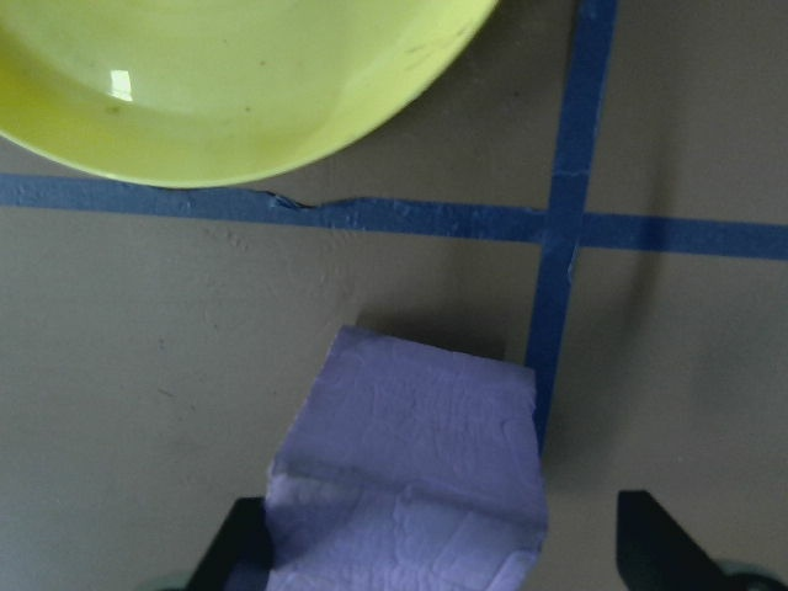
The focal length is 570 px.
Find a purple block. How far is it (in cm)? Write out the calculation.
Position in the image: (411, 468)
Endpoints: (275, 459), (537, 459)
Apparent span = 537 - 275 = 262 px
Actual span: about 5.9 cm
Distance from the camera = focal length * actual span / apparent span = 570 * 5.9 / 262 = 12.8 cm
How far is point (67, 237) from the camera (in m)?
0.176
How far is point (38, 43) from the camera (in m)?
0.151
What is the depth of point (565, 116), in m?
0.148
